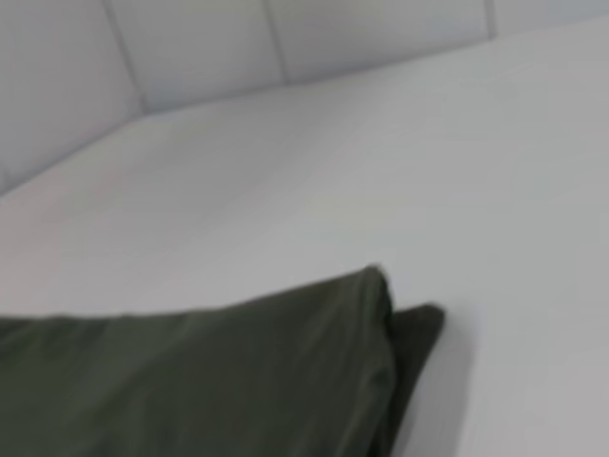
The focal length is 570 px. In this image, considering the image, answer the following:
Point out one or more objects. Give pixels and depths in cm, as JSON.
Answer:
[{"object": "pale panelled wall", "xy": [191, 48], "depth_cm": 119.7}]

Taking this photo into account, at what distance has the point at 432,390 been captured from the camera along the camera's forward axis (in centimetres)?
28.9

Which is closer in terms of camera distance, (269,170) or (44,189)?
(269,170)

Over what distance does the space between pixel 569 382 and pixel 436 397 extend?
0.061 meters

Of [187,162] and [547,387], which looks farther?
[187,162]

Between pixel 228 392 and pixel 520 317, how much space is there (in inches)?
6.62

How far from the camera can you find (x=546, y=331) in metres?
0.305

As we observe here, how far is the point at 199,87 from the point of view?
124.0 cm

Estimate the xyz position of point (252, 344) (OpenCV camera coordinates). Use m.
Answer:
(-0.036, 0.071, 0.362)

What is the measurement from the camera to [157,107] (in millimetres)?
1313

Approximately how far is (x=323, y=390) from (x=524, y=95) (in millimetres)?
499

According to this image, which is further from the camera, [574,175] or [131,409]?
[574,175]

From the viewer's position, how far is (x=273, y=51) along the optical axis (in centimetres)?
112.6

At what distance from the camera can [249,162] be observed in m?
0.757

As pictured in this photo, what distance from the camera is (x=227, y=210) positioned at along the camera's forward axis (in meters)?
0.616

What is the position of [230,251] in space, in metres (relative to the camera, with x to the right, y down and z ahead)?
(-0.071, 0.019, 0.516)

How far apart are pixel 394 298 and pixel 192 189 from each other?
41.3 cm

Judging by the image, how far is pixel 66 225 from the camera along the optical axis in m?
0.738
